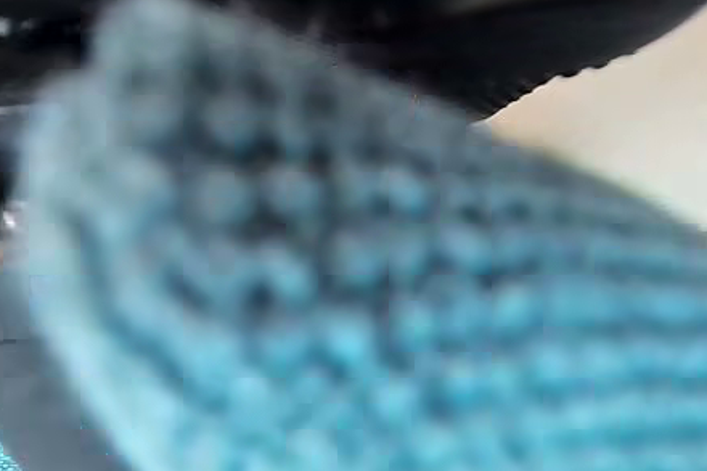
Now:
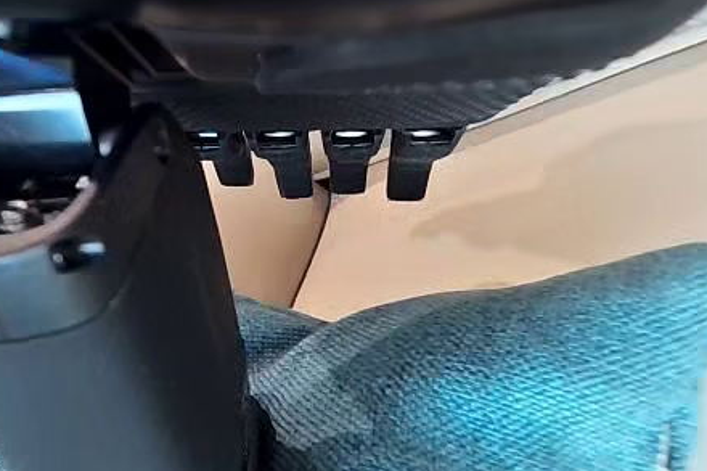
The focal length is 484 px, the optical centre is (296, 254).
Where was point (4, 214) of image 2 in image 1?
on the gripper
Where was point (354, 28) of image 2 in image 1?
moved
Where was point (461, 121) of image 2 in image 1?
on the gripper
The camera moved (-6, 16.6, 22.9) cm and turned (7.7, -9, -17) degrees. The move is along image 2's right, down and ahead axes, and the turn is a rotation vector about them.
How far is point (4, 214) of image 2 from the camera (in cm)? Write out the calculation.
Match in image 1: it moves with the camera, so can't triangulate
Depth by eye ≈ 5.2 cm
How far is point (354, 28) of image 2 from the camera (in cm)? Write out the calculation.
Match in image 1: it moved, so can't triangulate
Depth by eye ≈ 5.0 cm
